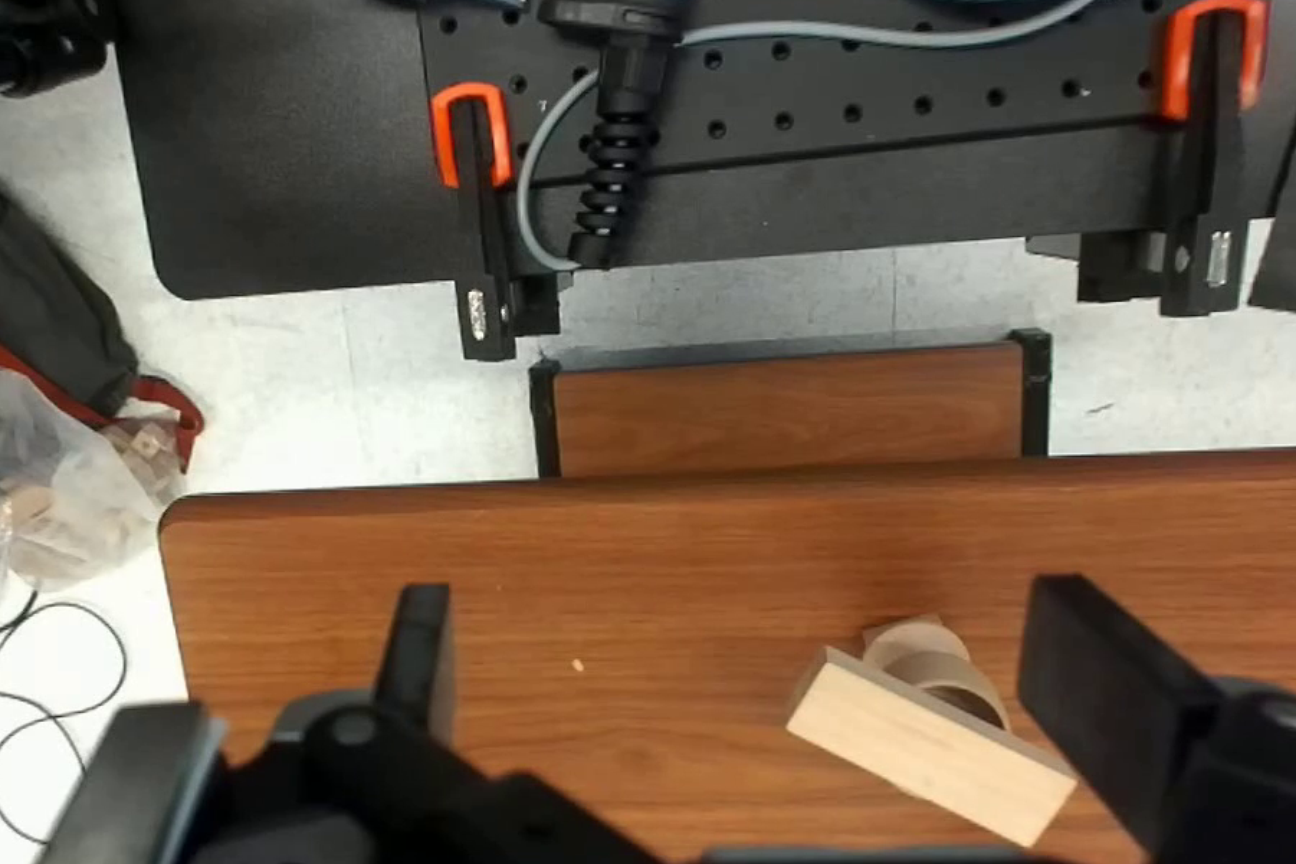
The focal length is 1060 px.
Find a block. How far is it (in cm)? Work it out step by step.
Pixel: (950, 759)
Edges: (800, 685), (1057, 811)
Span in the image = sqrt((1057 - 800)^2 + (811 - 685)^2) = 286 px
Actual span: about 9.6 cm
Distance from the camera = focal length * actual span / span in the image = 1060 * 9.6 / 286 = 35.6 cm
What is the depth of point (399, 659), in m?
0.13
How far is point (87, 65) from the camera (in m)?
0.45
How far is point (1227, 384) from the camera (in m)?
1.11
